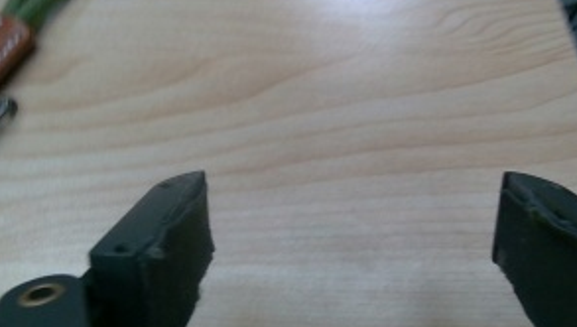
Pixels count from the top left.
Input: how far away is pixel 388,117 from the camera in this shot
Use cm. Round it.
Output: approximately 15 centimeters
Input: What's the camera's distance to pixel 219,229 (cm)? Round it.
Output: approximately 14 centimeters
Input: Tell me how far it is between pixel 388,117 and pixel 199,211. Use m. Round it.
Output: approximately 0.09 meters
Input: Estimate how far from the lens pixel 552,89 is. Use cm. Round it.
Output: approximately 16 centimeters
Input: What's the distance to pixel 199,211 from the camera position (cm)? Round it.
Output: approximately 9 centimeters
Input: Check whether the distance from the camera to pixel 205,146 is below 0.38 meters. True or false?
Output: true
